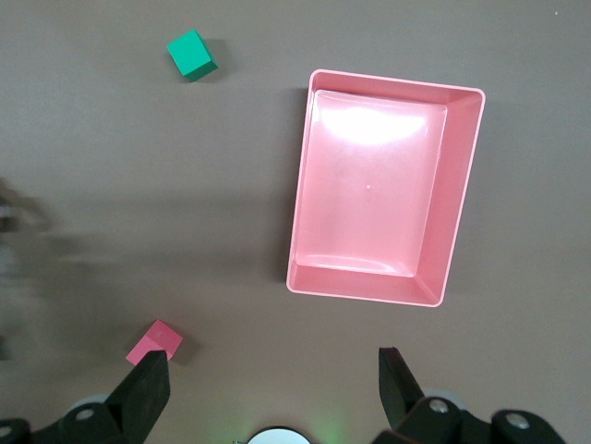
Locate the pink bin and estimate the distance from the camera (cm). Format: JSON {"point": [459, 203], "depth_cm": 53.2}
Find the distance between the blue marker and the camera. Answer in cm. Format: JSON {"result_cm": null}
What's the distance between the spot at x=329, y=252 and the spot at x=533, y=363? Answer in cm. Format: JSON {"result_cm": 46.1}
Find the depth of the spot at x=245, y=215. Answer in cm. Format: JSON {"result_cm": 63.0}
